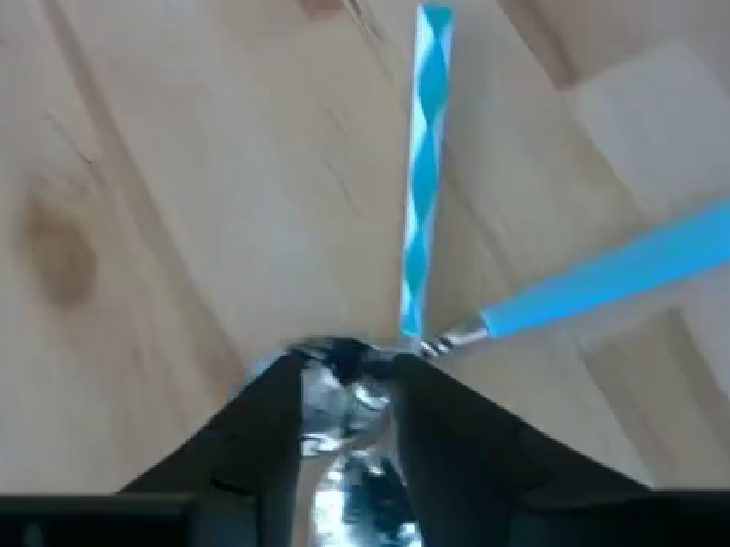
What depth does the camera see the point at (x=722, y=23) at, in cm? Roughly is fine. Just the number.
17
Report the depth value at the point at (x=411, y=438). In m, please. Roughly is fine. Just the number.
0.09
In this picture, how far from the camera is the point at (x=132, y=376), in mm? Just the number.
137
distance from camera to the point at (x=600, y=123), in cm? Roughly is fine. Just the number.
16
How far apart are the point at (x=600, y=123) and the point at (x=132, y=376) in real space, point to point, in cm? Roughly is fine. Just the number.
14
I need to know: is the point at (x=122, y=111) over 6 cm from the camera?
yes
